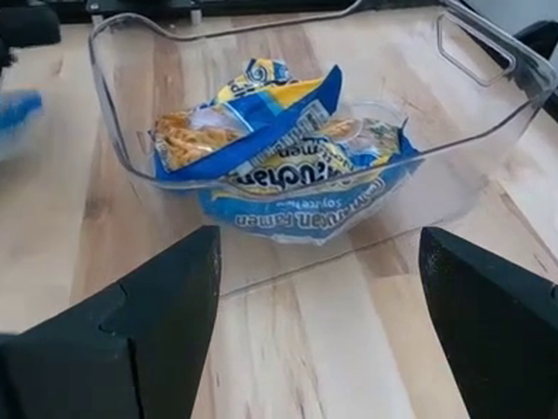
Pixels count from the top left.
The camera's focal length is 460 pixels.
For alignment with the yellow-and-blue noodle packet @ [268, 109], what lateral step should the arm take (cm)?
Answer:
1.8 centimetres left
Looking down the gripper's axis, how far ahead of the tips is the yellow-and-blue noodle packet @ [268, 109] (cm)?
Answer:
16.8 centimetres
